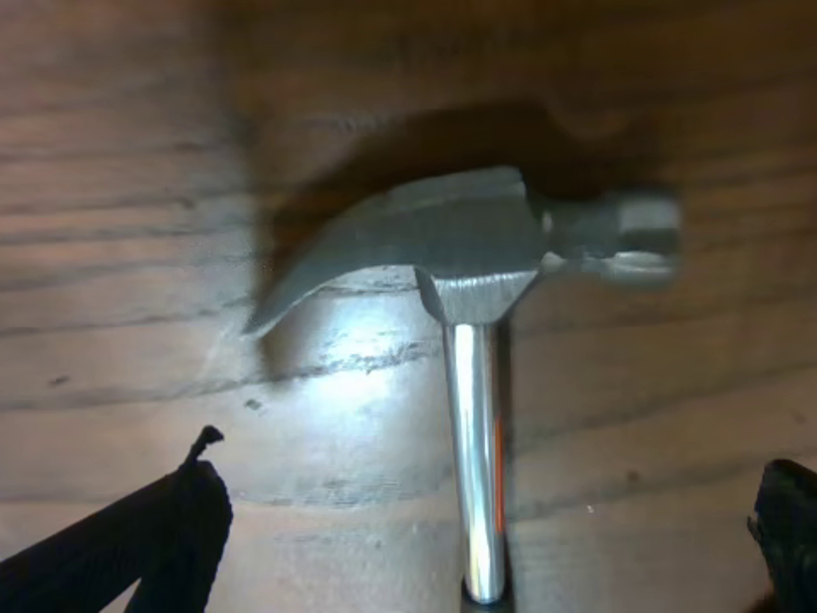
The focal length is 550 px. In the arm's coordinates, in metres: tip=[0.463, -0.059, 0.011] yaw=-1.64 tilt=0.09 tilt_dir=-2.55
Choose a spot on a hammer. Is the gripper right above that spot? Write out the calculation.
Hammer: pixel (482, 235)
Spot straight below the gripper: (481, 440)
Error right in the picture ≈ 0.000 m
Error up in the picture ≈ 0.046 m
Picture right, in the arm's axes = (cos(yaw), sin(yaw)) = (cos(-1.64), sin(-1.64)) = (-0.069, -0.998)
Picture up, in the arm's axes = (-sin(yaw), cos(yaw)) = (0.998, -0.069)
Move = error right × picture right + error up × picture up = 0.000 × (-0.069, -0.998) + 0.046 × (0.998, -0.069) = (0.046, -0.003) m
Target = tip + move = (0.463, -0.059) + (0.046, -0.003) = (0.509, -0.062) m
Length of the move = √(0.046² + (-0.003)²) = 0.046 m
Lined up (within 0.02 m)? 0.046 ≥ 0.02, so no
